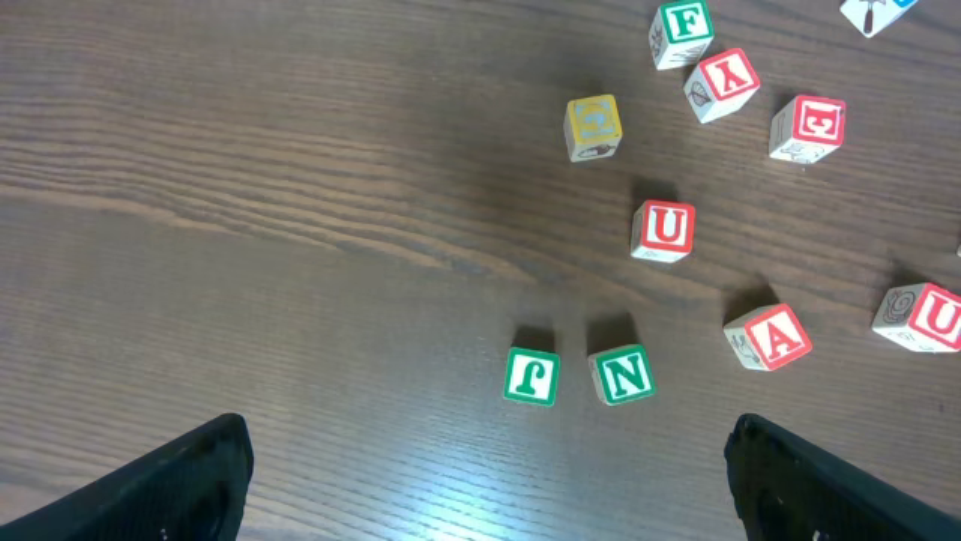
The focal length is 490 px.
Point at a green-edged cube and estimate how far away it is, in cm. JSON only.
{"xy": [532, 377], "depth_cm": 28.6}
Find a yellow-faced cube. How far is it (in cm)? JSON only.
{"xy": [592, 120], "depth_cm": 31.1}
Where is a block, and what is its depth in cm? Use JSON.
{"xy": [682, 27], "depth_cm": 31.9}
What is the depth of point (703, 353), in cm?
31.2
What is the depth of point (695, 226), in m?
0.326
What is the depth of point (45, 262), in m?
0.352
